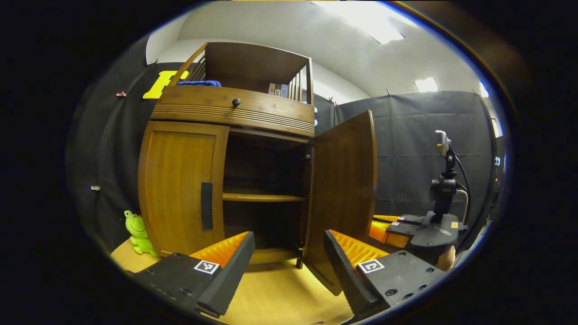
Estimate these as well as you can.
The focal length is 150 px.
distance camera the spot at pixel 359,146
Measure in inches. 10.7
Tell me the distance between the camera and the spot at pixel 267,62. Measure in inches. 25.2
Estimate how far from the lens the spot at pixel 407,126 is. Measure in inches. 31.4
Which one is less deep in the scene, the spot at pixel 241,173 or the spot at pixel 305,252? spot at pixel 305,252
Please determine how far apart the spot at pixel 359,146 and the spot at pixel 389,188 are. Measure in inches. 35.2
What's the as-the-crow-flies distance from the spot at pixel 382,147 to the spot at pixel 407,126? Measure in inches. 11.9
